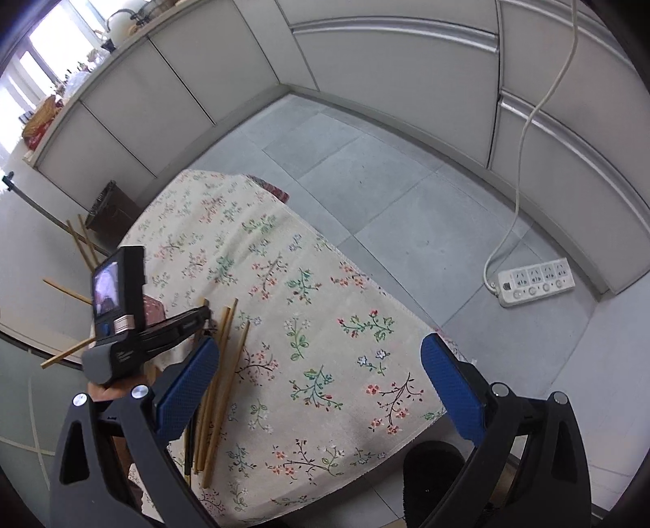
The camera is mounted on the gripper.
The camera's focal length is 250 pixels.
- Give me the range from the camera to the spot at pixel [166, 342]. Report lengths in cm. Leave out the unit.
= 18.3
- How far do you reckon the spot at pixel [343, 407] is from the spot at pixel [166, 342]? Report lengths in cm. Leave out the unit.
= 17.2
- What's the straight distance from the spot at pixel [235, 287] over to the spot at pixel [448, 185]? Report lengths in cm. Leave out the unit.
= 57.1
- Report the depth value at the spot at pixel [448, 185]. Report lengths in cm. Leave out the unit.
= 57.1
